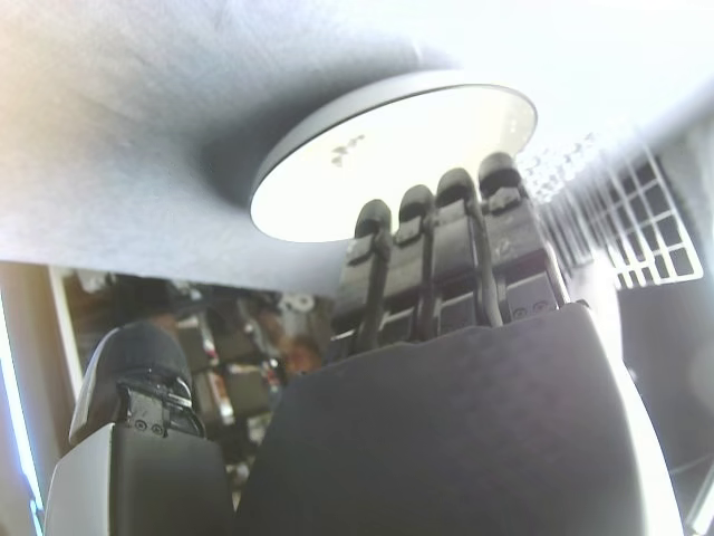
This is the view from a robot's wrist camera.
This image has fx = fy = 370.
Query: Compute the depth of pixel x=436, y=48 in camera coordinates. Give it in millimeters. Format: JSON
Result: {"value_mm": 180}
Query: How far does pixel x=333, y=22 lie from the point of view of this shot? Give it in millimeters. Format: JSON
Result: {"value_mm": 147}
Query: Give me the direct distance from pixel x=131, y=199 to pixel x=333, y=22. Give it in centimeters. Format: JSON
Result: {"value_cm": 15.8}
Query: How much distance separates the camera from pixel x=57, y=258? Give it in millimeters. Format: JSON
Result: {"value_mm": 255}
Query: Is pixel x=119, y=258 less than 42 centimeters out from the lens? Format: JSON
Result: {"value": true}
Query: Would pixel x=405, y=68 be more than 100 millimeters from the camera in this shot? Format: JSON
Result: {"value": true}
